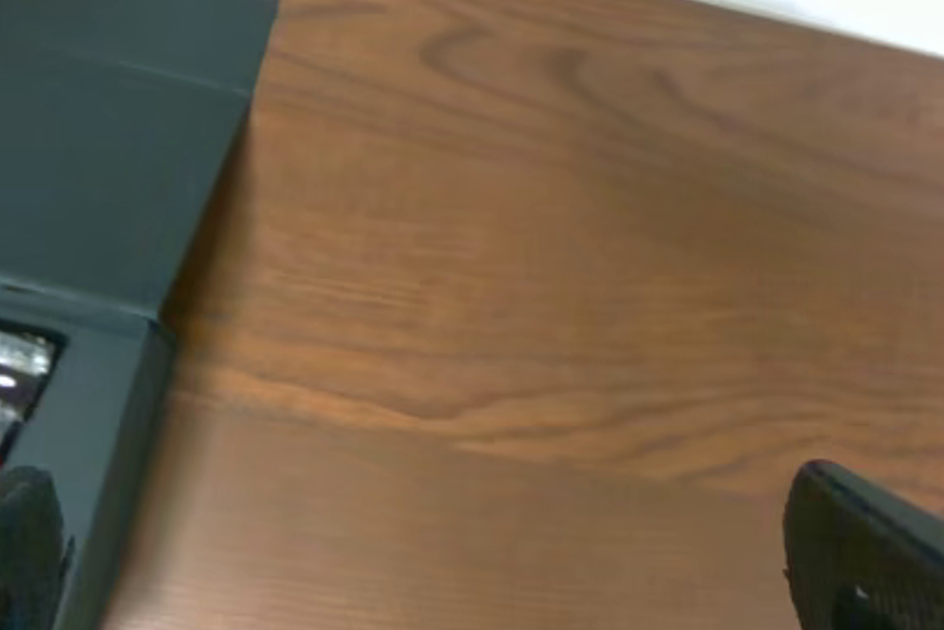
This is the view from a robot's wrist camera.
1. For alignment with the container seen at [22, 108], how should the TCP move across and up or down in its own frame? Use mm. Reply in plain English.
In gripper coordinates, pointing the fingers straight at the container seen at [22, 108] calls for a shift of 237 millimetres left and 44 millimetres down.
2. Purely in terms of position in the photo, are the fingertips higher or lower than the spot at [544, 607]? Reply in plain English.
In the photo, the fingertips appear higher than the spot at [544, 607].
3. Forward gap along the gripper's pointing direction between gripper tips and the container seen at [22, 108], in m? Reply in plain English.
Ignoring sideways offset, the container seen at [22, 108] is ahead of the fingertips along the approach axis by 0.374 metres.
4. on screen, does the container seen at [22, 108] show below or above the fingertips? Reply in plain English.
In the photo, the container seen at [22, 108] is above the fingertips.
